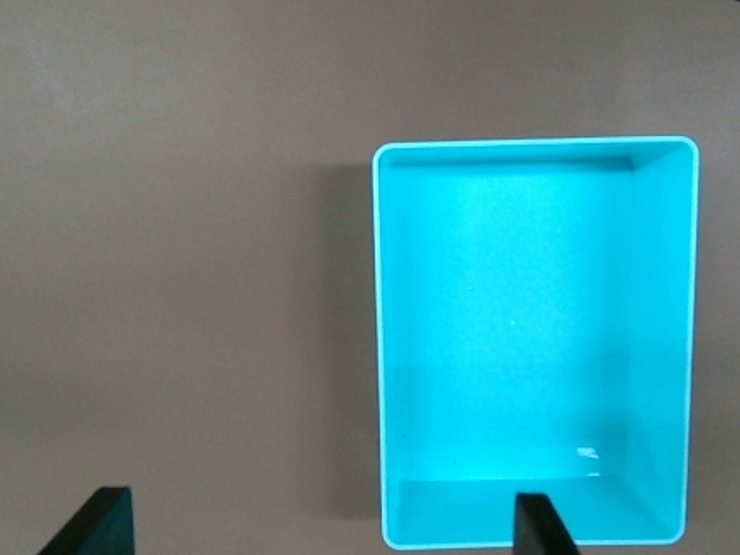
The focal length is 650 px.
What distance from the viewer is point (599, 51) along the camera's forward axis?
0.557m

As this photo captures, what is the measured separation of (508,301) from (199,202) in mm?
291

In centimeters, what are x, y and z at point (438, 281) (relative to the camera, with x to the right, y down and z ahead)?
(6.1, 0.4, 58.9)

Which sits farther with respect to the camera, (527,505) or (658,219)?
(658,219)

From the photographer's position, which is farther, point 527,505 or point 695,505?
point 695,505

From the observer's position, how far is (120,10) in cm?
55.6

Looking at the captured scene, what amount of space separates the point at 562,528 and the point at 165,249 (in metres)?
0.511

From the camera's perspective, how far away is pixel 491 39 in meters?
0.557

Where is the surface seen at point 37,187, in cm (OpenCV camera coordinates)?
(-29.7, -8.0, 57.8)

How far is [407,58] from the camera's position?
56.0 cm

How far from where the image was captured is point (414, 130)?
0.568 metres

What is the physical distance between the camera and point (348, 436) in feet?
1.986

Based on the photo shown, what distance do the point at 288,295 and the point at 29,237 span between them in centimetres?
23.9

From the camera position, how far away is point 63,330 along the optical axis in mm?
594

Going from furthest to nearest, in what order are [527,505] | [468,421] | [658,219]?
[468,421]
[658,219]
[527,505]

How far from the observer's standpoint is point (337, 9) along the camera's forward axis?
55.4 cm

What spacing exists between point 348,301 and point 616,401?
26.3 centimetres

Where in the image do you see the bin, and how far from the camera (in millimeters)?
(537, 150), 495 millimeters
